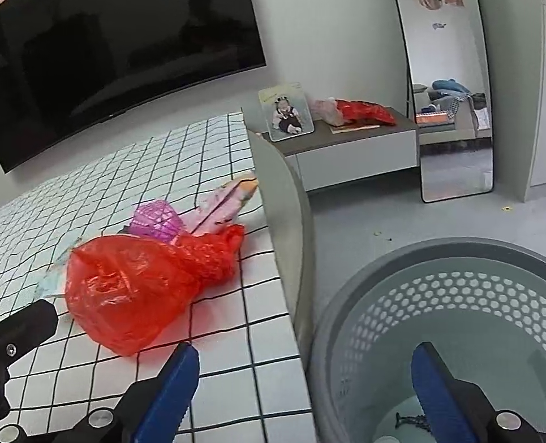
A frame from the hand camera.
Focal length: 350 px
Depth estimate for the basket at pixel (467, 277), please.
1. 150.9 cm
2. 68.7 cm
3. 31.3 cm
3
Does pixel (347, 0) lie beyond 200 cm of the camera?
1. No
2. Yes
1
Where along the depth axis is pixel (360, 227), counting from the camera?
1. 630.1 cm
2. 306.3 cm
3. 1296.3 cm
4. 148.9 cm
4
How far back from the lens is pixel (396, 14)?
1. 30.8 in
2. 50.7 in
2
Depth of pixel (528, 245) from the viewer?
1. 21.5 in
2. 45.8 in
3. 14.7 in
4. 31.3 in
2
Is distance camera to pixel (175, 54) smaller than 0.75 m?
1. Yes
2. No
2
